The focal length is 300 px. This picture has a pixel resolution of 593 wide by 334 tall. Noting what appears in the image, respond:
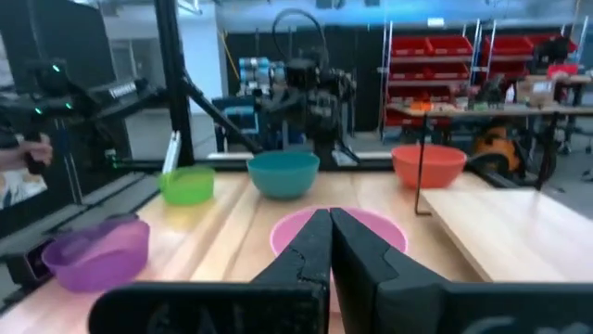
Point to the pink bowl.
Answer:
(378, 236)

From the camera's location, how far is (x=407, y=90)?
424.6cm

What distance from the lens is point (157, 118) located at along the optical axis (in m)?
3.998

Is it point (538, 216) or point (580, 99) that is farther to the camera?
point (580, 99)

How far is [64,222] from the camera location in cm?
226.2

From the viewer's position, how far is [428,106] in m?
3.109

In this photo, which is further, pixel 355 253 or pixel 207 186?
pixel 207 186

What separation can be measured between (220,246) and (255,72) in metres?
2.654

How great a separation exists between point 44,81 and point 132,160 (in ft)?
0.978

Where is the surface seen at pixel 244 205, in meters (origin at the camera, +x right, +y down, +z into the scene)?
(-0.105, 0.071, 0.582)

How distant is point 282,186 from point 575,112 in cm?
355.1

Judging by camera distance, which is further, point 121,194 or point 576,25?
point 576,25

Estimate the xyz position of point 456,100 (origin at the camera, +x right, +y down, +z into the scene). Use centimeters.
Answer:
(167.8, -72.5, 314.2)

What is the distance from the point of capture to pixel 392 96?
13.953 ft

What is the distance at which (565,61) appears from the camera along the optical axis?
12.448ft

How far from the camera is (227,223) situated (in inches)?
20.31

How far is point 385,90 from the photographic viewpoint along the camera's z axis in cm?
424.8

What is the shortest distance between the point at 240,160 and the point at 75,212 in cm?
232.1
